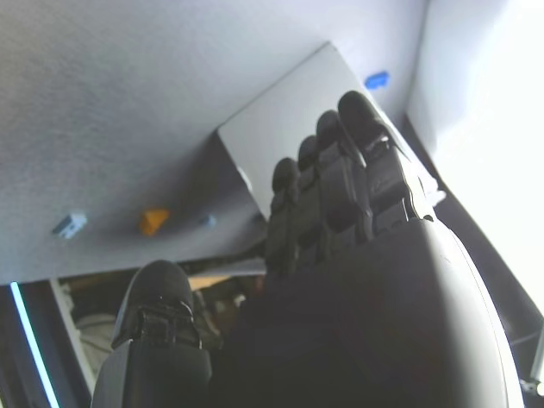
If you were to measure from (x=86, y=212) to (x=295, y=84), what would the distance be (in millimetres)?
259

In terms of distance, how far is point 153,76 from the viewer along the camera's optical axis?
21.3 cm

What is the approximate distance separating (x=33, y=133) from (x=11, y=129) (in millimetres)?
12

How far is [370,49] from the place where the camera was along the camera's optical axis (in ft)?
1.02

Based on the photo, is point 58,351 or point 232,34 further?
point 58,351

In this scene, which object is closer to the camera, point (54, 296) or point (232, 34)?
point (232, 34)

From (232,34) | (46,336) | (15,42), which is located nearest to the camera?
(15,42)

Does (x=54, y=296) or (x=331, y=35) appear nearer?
(x=331, y=35)

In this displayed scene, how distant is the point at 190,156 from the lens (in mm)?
323

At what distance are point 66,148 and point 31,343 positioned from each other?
51.2 centimetres

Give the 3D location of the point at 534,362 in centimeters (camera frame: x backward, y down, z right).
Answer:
(-43.1, 27.1, 44.9)

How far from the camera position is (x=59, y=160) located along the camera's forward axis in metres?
0.24

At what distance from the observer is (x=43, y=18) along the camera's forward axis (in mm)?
151

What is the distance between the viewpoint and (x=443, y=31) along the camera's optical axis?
292 mm

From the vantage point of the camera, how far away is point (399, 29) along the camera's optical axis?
1.006 ft

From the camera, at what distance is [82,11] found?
6.19 inches

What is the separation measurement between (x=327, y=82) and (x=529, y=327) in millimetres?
581

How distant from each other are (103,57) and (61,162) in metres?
0.11

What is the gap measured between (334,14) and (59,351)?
0.74 meters

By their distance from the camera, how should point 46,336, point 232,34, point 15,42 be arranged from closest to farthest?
1. point 15,42
2. point 232,34
3. point 46,336

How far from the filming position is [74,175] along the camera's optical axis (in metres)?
0.26

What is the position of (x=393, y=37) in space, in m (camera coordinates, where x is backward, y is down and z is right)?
(-0.312, -0.184, 0.134)

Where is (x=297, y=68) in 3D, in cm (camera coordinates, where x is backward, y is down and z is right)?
(-27.6, -12.9, 2.4)
